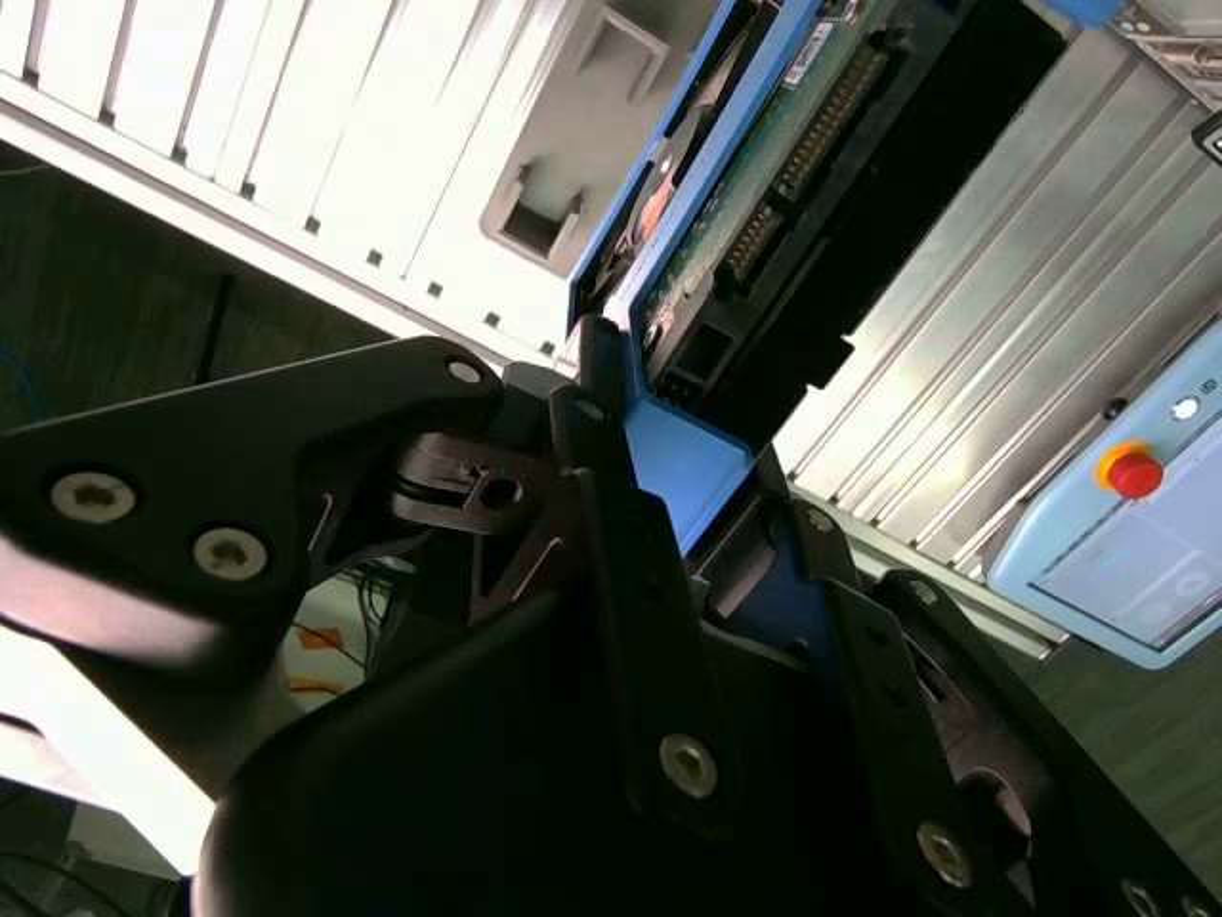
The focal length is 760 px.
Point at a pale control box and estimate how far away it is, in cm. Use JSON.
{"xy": [1117, 562], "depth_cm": 54.4}
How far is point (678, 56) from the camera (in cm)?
40.0
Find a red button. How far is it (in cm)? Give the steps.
Position in the image: (1131, 469)
Opposite edges: (1113, 450), (1145, 497)
Size in the image = sqrt((1145 - 1113)^2 + (497 - 450)^2) = 57 px
True size: about 3.5 cm
Distance from the camera = focal length * true size / size in the image = 760 * 3.5 / 57 = 46.7 cm
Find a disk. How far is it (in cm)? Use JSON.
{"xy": [774, 161], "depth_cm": 13.0}
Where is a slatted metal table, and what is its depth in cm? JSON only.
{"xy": [289, 98], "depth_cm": 41.6}
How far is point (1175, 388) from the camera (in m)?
0.46
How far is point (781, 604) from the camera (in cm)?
11.7
